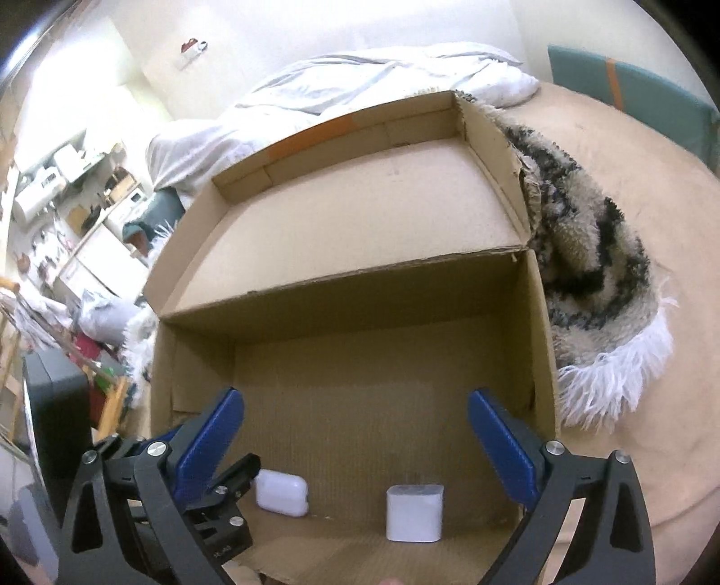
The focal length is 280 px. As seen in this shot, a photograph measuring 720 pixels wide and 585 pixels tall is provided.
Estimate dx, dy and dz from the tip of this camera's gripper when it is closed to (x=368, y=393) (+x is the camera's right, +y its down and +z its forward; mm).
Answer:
(8, 31, 93)

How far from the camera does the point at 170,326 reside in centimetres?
21.2

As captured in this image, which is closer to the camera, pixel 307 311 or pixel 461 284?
pixel 461 284

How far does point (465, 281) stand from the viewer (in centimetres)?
14.3

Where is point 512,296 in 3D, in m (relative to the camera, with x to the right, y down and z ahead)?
(0.095, -0.010, 0.151)

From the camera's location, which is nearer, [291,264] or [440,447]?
[291,264]

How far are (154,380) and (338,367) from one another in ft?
0.548

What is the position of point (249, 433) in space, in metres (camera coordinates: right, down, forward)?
(-0.113, 0.126, 0.252)

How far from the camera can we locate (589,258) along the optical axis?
161 mm

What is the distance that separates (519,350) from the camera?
150mm

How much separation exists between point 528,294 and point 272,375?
0.232 m

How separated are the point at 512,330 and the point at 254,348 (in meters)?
0.243

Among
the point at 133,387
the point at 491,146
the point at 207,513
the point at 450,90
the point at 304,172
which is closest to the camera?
the point at 207,513

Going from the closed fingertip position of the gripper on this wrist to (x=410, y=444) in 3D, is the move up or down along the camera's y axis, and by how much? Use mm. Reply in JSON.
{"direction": "down", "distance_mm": 67}

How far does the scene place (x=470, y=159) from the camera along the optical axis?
0.572 feet

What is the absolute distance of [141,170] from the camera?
202.2cm

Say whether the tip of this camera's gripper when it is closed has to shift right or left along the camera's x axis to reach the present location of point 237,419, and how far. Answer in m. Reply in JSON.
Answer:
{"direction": "left", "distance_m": 0.050}

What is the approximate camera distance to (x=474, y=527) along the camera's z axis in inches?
5.87

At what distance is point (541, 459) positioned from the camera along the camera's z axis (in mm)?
61

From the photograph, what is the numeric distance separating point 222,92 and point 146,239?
1318mm

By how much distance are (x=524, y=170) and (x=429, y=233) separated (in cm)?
6.2

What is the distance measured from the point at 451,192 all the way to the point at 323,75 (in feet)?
4.039

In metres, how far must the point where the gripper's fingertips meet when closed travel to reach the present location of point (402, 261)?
0.064

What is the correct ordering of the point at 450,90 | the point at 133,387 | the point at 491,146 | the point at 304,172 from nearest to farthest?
the point at 491,146
the point at 450,90
the point at 304,172
the point at 133,387

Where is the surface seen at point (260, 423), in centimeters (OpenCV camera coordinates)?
(-9.8, 11.2, 25.1)

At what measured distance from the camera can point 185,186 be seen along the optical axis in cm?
44.9

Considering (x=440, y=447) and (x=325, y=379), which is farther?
(x=325, y=379)
